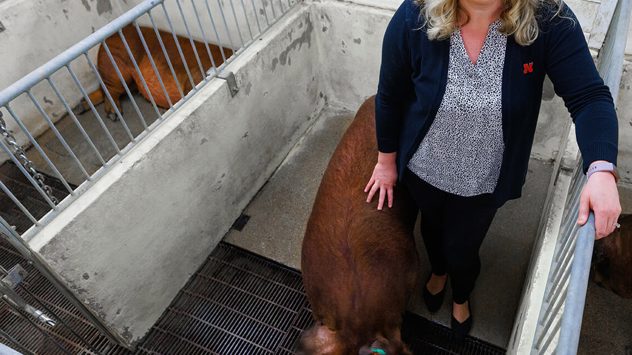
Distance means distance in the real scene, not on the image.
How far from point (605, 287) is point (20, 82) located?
2958mm

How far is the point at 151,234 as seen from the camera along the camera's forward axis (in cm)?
276

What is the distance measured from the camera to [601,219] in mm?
1238

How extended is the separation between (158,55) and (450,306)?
9.86ft

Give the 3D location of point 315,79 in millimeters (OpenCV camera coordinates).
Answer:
(13, -805, 3875)

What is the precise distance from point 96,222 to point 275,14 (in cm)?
197

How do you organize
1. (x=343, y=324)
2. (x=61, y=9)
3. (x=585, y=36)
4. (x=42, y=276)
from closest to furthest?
(x=343, y=324)
(x=585, y=36)
(x=42, y=276)
(x=61, y=9)

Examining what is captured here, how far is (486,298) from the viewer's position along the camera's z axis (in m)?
2.70

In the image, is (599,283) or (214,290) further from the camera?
(214,290)

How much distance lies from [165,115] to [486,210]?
1811 millimetres

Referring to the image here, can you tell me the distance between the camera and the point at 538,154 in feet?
11.0

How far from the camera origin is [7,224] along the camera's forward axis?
2.03m

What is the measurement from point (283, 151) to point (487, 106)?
2.42m

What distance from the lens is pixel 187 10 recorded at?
422cm

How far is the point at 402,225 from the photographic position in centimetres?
239

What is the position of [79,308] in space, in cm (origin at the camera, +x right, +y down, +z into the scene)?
(-114, 64, 262)

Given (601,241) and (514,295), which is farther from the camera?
(514,295)

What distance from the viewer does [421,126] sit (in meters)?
1.64

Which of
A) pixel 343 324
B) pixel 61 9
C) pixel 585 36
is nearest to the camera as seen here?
pixel 343 324

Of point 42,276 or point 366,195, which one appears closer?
point 366,195

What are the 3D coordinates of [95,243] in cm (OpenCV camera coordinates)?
(-101, 30, 246)

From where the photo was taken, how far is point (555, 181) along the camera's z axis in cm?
239

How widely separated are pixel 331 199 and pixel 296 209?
0.98 meters
